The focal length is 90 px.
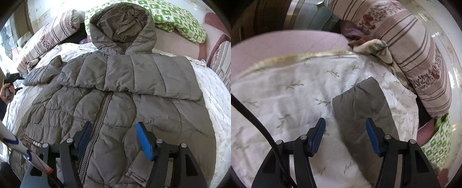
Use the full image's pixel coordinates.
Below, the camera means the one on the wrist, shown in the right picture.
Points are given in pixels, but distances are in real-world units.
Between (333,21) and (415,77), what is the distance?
23.04 inches

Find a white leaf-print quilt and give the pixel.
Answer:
[288, 94]

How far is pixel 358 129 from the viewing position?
13.3 centimetres

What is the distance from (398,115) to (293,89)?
9.66 inches

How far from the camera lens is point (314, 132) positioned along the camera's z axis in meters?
0.08

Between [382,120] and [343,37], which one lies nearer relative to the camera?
[382,120]

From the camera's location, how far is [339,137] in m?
0.12

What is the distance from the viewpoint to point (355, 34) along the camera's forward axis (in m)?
0.21

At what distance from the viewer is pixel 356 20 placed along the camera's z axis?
8.43 inches

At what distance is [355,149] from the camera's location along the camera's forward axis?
0.12 metres

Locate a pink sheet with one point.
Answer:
(281, 43)

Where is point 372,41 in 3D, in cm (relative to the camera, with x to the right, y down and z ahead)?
(6.4, -13.0, 17.4)

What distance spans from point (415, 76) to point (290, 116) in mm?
370

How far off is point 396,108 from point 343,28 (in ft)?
1.01

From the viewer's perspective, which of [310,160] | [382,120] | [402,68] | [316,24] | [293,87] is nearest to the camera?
[310,160]

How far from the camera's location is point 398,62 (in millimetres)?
248

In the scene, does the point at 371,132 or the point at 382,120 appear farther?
the point at 382,120

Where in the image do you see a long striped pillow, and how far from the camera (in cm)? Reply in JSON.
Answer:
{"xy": [418, 65], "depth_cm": 20.9}

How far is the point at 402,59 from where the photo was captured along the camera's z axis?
235mm

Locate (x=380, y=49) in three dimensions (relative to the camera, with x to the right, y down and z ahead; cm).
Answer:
(8.8, -12.2, 19.3)
